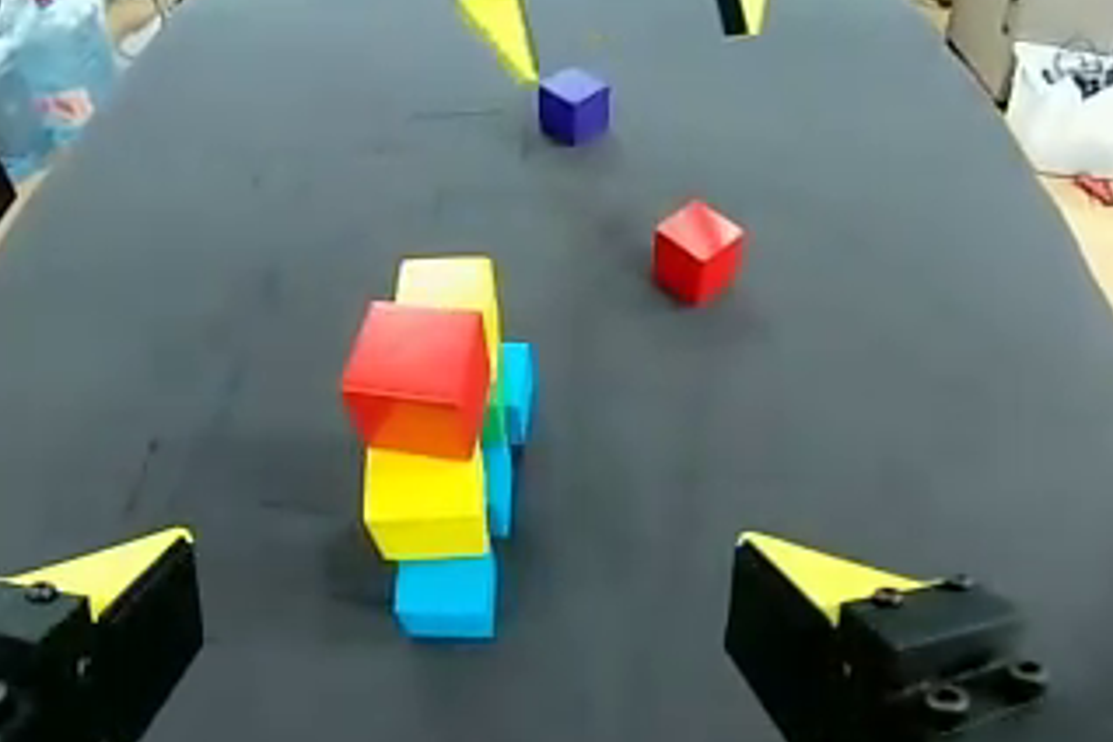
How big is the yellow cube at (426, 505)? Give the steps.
Actual size ~ 3.1 cm
Edge pixels: (365, 505), (484, 505)
Size in pixels = 484 - 365 = 119 px
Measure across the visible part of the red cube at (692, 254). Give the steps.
Actual size ~ 4.3 cm
Edge pixels: (661, 286), (725, 222)
Size in pixels = sqrt((725 - 661)**2 + (286 - 222)**2) = 91 px
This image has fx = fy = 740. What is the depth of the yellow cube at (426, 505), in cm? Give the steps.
Distance = focal length * actual size / size in pixels = 740 * 3.1 / 119 = 19.3 cm
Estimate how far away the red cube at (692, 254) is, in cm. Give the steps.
Distance = focal length * actual size / size in pixels = 740 * 4.3 / 91 = 35.0 cm
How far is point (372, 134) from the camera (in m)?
0.458
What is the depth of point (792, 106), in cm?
43.6
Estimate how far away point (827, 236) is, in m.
0.356
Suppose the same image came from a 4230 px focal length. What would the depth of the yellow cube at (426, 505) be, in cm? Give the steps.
Distance = focal length * actual size / size in pixels = 4230 * 3.1 / 119 = 110.2 cm
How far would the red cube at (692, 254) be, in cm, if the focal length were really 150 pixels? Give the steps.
Distance = focal length * actual size / size in pixels = 150 * 4.3 / 91 = 7.1 cm
